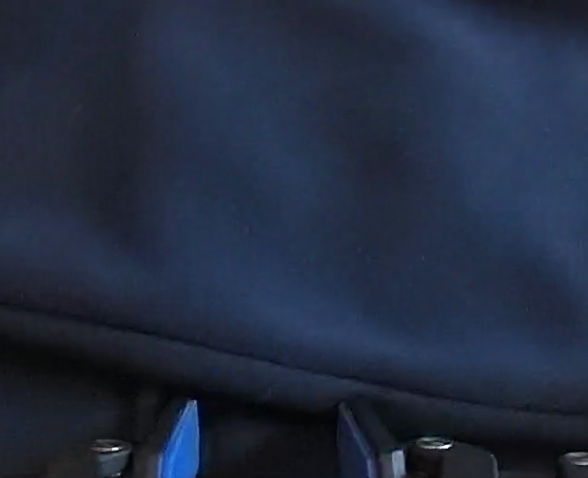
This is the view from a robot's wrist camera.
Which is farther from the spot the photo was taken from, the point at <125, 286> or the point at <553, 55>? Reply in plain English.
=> The point at <553, 55>, I'd say.
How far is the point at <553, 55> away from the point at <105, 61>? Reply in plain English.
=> Estimated: 10.6 cm.
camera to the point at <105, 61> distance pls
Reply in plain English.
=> I'd say 14.2 cm.
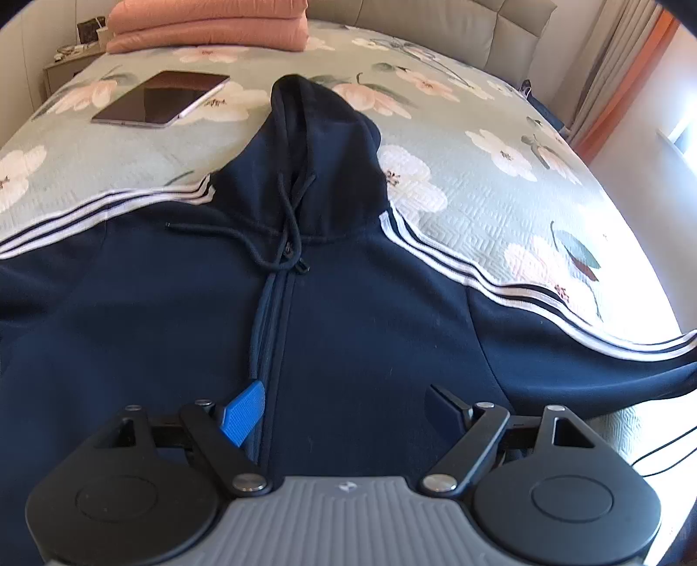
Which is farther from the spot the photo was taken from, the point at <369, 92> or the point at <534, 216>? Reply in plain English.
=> The point at <369, 92>, I'd say.
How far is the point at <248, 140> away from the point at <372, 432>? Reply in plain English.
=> Estimated: 41.5 cm.
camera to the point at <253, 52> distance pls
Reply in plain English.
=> I'd say 64.2 cm.
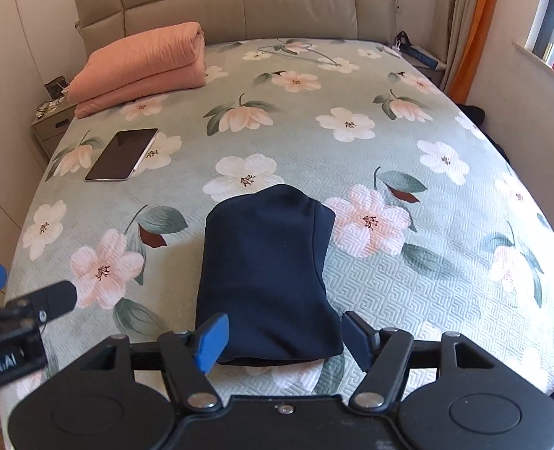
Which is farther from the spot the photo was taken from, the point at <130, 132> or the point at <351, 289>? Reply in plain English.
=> The point at <130, 132>, I'd say.
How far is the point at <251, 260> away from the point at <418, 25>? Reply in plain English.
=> Estimated: 201.4 cm.
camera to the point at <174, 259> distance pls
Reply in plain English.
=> I'd say 57.2 cm.
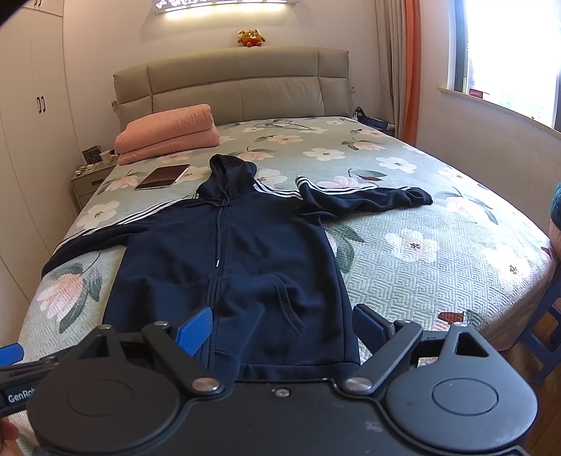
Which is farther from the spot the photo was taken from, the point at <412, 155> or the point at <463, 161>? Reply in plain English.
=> The point at <463, 161>, I'd say.
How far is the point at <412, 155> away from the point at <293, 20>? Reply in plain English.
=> Estimated: 160.0 cm.
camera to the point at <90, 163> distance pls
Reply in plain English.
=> I'd say 175.0 cm.
